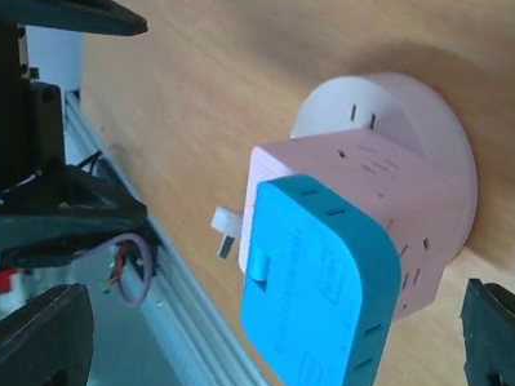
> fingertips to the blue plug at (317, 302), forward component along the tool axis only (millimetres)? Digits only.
41
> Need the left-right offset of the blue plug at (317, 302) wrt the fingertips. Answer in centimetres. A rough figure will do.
right: 1
